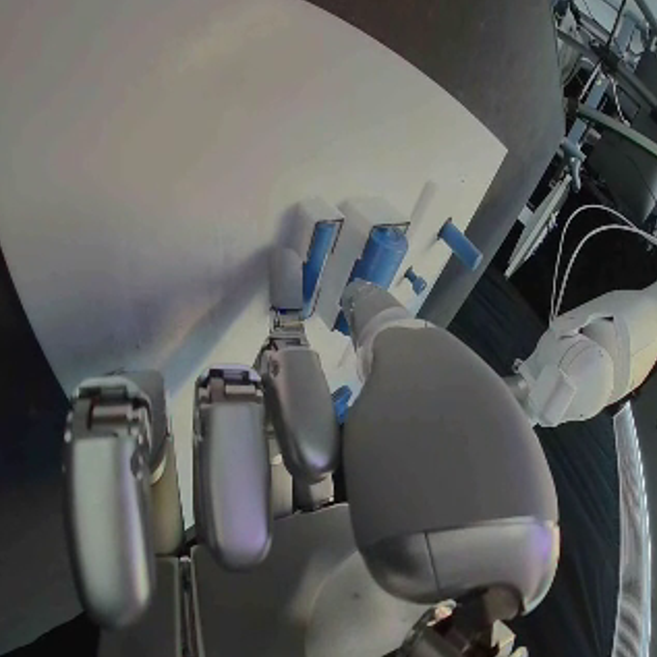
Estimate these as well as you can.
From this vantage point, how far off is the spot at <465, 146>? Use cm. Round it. 18 centimeters
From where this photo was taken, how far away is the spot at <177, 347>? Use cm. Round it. 12 centimeters
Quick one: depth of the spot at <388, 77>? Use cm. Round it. 10 centimeters
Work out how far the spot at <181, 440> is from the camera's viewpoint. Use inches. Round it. 6 inches
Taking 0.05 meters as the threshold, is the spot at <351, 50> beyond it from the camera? yep
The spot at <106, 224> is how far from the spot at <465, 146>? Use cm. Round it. 22 centimeters
